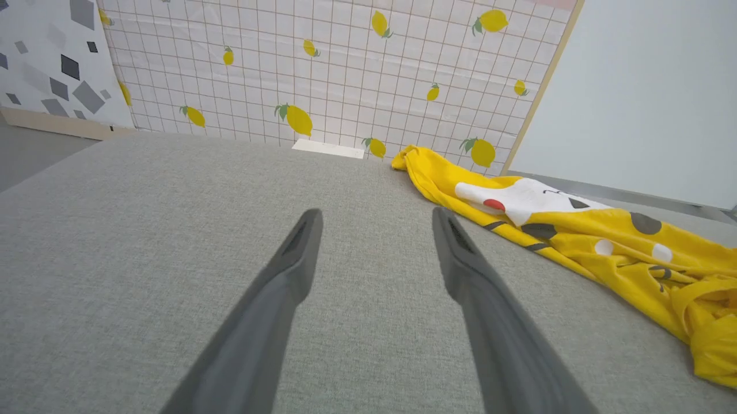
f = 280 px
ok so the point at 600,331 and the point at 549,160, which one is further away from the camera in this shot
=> the point at 549,160
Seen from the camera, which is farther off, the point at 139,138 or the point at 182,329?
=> the point at 139,138
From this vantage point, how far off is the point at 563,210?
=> ~28 centimetres
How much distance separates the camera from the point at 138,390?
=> ~15 centimetres
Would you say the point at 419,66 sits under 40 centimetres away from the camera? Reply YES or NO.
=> NO
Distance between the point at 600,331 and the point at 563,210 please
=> ~12 centimetres
